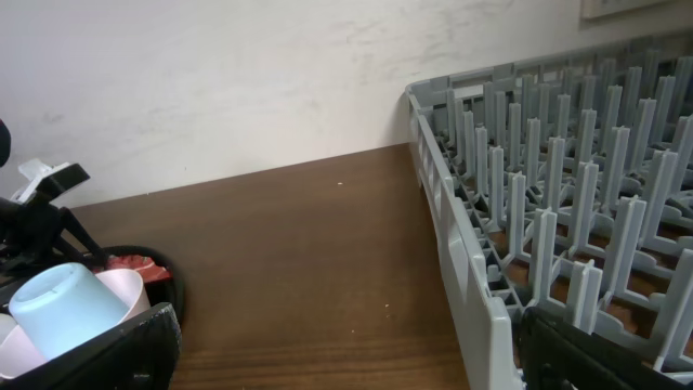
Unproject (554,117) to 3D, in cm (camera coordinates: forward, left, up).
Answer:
(52.0, -31.6, 11.3)

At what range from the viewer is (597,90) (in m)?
0.494

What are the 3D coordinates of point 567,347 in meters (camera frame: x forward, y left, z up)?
(0.073, -0.047, -0.032)

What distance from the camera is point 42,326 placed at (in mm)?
285

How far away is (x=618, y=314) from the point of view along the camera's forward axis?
0.262 metres

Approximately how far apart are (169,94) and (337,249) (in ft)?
1.332

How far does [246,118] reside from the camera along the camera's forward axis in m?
0.597

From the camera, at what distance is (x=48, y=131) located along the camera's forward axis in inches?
24.44

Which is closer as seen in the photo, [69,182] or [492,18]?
[69,182]

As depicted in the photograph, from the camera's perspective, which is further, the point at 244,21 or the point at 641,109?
the point at 244,21

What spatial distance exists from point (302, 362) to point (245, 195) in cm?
34.2

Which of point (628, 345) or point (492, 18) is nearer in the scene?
point (628, 345)

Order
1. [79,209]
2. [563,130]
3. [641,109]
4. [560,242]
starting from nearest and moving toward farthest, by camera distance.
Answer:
[560,242] < [641,109] < [563,130] < [79,209]

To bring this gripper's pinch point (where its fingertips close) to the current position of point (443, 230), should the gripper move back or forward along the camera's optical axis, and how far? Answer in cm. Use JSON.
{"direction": "forward", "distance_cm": 19.9}

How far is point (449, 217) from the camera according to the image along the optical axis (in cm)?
26.0

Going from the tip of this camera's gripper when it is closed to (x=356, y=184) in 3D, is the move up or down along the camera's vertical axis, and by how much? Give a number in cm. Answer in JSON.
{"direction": "up", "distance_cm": 4.8}

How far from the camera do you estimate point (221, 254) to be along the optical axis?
440 millimetres

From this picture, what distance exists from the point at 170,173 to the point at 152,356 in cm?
64.0

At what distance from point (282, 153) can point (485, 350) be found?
0.500 m

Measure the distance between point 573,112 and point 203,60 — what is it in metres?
0.565

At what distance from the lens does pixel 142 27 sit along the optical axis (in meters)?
0.535

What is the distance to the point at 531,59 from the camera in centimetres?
53.2

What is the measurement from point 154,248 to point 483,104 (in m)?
0.538

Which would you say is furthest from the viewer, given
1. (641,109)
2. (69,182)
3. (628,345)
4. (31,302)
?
(69,182)

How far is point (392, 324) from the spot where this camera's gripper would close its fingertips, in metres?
0.217

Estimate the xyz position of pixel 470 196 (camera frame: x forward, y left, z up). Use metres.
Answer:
(0.425, -0.154, -0.004)

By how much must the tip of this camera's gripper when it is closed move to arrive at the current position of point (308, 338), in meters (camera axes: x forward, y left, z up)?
(0.206, 0.030, -0.090)
